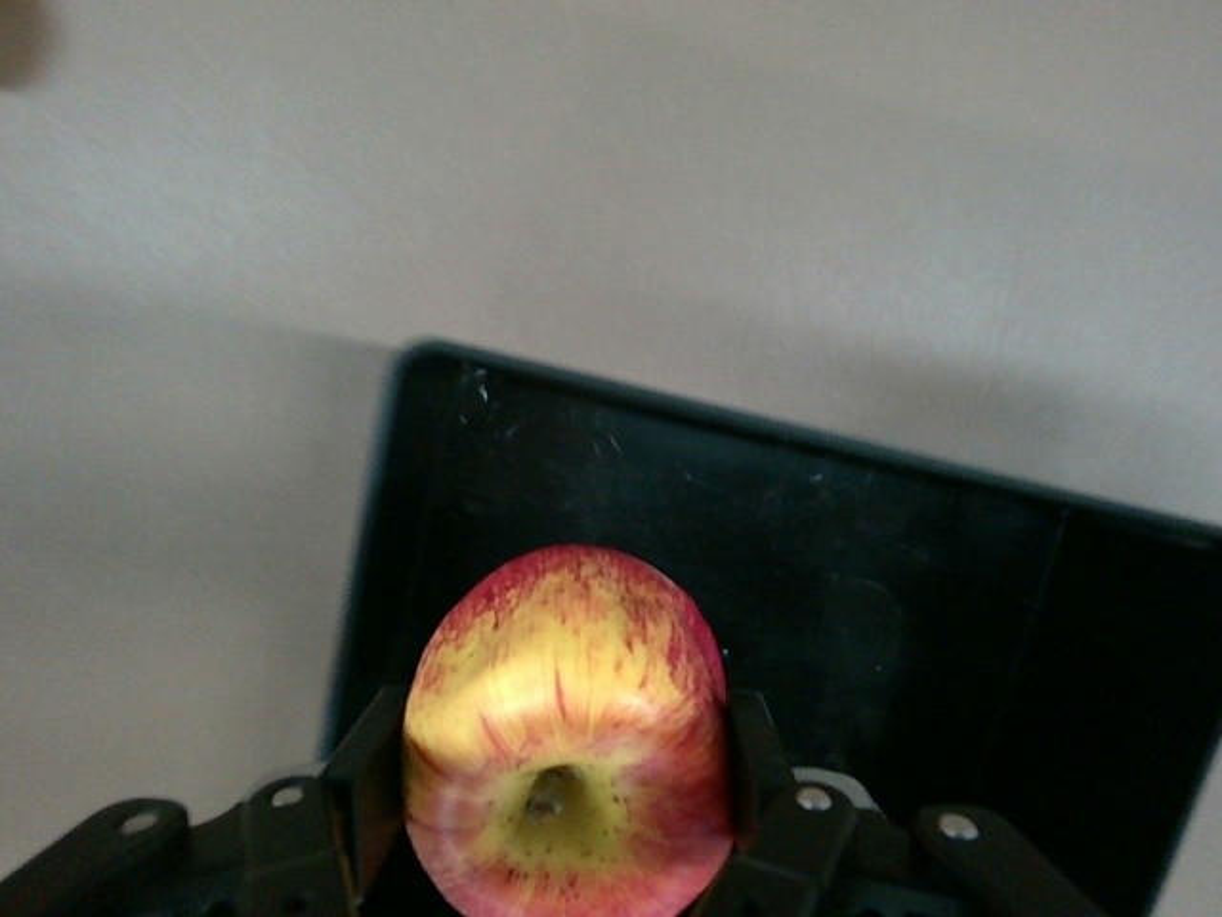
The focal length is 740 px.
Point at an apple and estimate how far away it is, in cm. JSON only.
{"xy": [566, 768], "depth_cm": 13.6}
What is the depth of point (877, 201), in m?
0.326
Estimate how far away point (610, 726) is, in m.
0.127
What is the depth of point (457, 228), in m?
0.311
